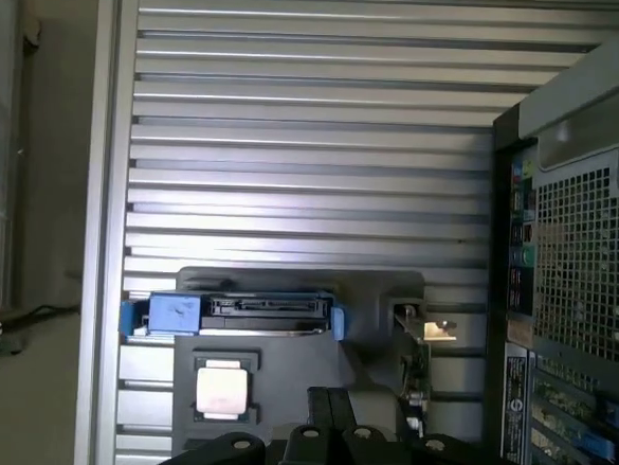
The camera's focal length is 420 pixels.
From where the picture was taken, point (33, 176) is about 123 centimetres away.
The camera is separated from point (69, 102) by 125 centimetres.
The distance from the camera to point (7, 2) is 114 centimetres.
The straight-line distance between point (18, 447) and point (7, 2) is 128 centimetres.
